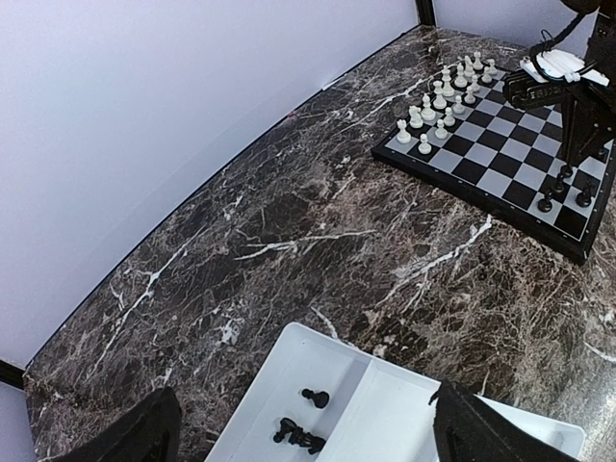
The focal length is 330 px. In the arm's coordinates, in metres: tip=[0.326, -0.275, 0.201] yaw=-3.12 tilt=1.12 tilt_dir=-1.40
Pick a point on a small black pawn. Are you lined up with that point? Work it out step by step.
Small black pawn: at (320, 398)
Going straight down, the gripper lands at: (378, 434)
Gap right in the picture ≈ -0.045 m
Gap up in the picture ≈ 0.035 m
Picture right, in the arm's axes = (cos(yaw), sin(yaw)) = (cos(-3.12), sin(-3.12)) = (-1.000, -0.022)
Picture up, in the arm's axes = (-sin(yaw), cos(yaw)) = (0.022, -1.000)
Move = gap right × picture right + gap up × picture up = -0.045 × (-1.000, -0.022) + 0.035 × (0.022, -1.000) = (0.046, -0.034) m
Target = tip + move = (0.326, -0.275) + (0.046, -0.034) = (0.372, -0.309) m
Distance to move = √(0.046² + (-0.034)²) = 0.057 m
Lined up (within 0.02 m)? 0.057 ≥ 0.02, so no
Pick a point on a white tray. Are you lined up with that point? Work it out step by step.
White tray: at (377, 418)
Going straight down, the gripper lands at: (378, 434)
Gap right in the picture ≈ 0.001 m
Gap up in the picture ≈ 0.014 m
Picture right, in the arm's axes = (cos(yaw), sin(yaw)) = (cos(-3.12), sin(-3.12)) = (-1.000, -0.022)
Picture up, in the arm's axes = (-sin(yaw), cos(yaw)) = (0.022, -1.000)
Move = gap right × picture right + gap up × picture up = 0.001 × (-1.000, -0.022) + 0.014 × (0.022, -1.000) = (-0.001, -0.014) m
Target = tip + move = (0.326, -0.275) + (-0.001, -0.014) = (0.325, -0.289) m
Distance to move = √((-0.001)² + (-0.014)²) = 0.014 m
Lined up (within 0.02 m)? 0.014 < 0.02, so yes
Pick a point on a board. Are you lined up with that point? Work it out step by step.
Board: at (497, 161)
Going straight down, the gripper lands at: (378, 434)
Gap right in the picture ≈ 0.179 m
Gap up in the picture ≈ 0.249 m
Picture right, in the arm's axes = (cos(yaw), sin(yaw)) = (cos(-3.12), sin(-3.12)) = (-1.000, -0.022)
Picture up, in the arm's axes = (-sin(yaw), cos(yaw)) = (0.022, -1.000)
Move = gap right × picture right + gap up × picture up = 0.179 × (-1.000, -0.022) + 0.249 × (0.022, -1.000) = (-0.174, -0.253) m
Target = tip + move = (0.326, -0.275) + (-0.174, -0.253) = (0.152, -0.528) m
Distance to move = √((-0.174)² + (-0.253)²) = 0.307 m
Lined up (within 0.02 m)? 0.307 ≥ 0.02, so no
